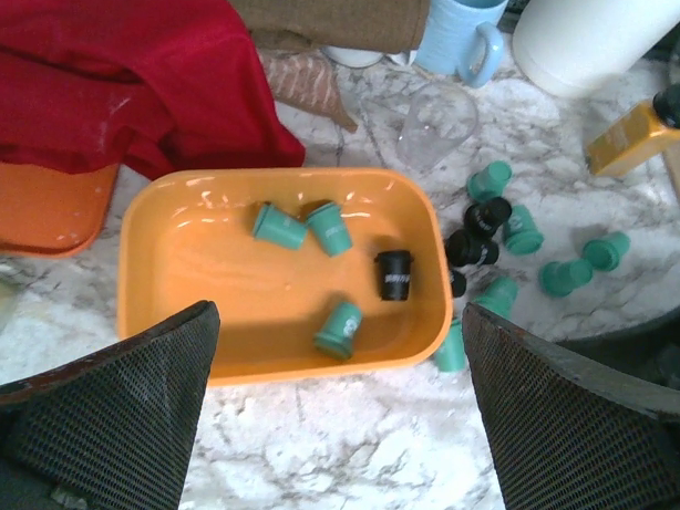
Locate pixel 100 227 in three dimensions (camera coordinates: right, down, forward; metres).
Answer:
(-0.203, -0.023, 0.367)

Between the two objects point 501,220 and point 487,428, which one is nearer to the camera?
point 487,428

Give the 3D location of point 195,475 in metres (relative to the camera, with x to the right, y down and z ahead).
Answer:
(-0.110, 0.168, 0.327)

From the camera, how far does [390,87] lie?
477 mm

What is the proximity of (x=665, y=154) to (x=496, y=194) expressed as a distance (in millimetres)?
252

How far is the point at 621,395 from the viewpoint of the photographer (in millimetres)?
73

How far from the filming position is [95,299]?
13.99 inches

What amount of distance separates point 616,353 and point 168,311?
341 mm

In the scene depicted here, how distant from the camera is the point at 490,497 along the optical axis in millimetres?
358

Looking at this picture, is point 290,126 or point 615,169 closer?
point 290,126

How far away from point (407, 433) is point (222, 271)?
210 mm

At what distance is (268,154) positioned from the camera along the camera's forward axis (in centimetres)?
41.3

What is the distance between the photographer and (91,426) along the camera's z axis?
0.247 ft

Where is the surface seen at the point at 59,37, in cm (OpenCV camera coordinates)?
(-21.6, -16.8, 33.3)

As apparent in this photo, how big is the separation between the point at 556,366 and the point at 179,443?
9.6 cm

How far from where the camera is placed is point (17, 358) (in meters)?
0.33

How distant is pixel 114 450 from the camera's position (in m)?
0.08

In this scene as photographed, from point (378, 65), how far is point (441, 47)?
7.2 cm

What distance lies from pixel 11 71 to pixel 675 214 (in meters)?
0.65

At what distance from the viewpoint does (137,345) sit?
10.0cm

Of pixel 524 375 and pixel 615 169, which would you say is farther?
pixel 615 169

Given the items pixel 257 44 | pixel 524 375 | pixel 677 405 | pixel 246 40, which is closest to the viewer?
pixel 677 405

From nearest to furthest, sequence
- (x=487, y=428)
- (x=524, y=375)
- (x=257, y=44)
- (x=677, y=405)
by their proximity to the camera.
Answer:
(x=677, y=405) → (x=524, y=375) → (x=487, y=428) → (x=257, y=44)
